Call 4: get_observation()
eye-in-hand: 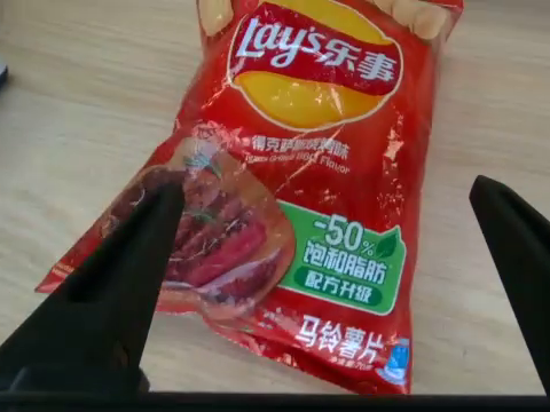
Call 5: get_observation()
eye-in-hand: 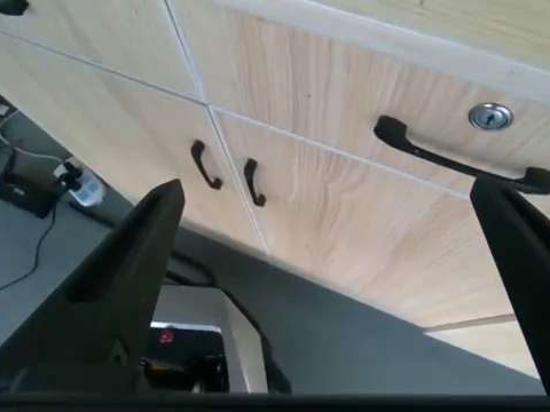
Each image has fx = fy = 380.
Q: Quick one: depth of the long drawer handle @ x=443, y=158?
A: approx. 25.9 cm
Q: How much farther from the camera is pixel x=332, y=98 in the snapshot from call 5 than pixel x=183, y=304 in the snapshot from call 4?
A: 10.6 cm
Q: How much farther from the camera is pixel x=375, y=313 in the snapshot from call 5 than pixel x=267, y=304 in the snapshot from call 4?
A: 86.7 cm
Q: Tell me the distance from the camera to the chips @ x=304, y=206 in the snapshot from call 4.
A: approx. 16.2 cm
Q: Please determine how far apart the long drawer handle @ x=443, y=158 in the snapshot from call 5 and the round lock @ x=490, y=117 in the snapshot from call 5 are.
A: approx. 4.4 cm
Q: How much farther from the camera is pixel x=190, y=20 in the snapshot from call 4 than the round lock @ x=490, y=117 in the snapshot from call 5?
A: 7.0 cm
